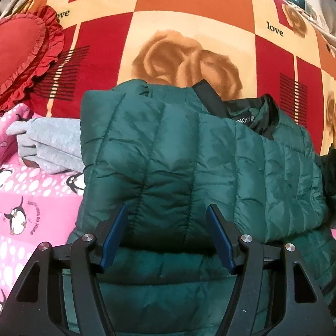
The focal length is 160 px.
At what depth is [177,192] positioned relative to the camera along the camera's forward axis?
147mm

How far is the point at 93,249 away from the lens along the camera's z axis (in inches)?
2.72

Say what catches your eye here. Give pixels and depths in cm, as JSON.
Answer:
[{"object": "dark green quilted puffer jacket", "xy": [194, 165], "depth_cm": 15.9}]

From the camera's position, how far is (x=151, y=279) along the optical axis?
0.11 metres

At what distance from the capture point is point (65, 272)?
97mm

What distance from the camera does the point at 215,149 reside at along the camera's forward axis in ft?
0.56

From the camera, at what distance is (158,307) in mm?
93

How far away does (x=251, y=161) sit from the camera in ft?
0.57

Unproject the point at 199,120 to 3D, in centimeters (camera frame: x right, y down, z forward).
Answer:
(3.9, -5.8, 18.7)

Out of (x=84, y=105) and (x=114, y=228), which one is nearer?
(x=114, y=228)

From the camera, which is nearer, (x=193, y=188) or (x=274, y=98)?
(x=193, y=188)

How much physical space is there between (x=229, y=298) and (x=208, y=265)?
0.04 m

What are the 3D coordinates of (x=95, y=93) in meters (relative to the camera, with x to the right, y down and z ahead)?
(-0.090, -0.094, 0.170)

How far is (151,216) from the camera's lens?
13.7 centimetres

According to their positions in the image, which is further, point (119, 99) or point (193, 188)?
point (119, 99)

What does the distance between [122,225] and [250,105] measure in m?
0.29

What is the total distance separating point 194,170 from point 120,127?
0.09 m

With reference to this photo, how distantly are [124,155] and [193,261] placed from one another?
118 millimetres
